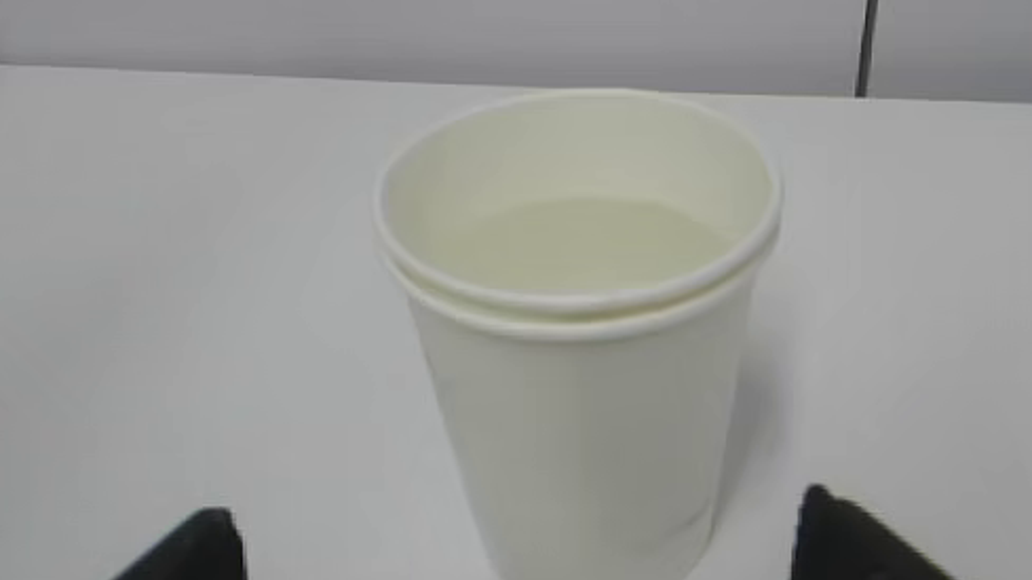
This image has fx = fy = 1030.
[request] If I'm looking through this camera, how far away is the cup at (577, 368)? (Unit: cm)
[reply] Maybe 16.3 centimeters.
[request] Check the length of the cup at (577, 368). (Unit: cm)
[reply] Roughly 10.3 centimeters.
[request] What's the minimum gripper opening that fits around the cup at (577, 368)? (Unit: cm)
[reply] Something like 6.0 centimeters.
